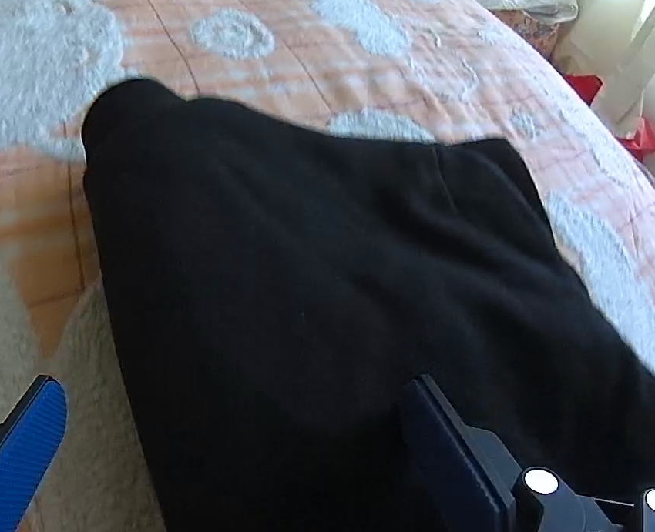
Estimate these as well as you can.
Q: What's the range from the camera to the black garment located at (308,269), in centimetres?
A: 15.1 cm
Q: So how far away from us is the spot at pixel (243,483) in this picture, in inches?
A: 4.4 in
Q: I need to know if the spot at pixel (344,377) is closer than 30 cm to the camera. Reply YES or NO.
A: YES
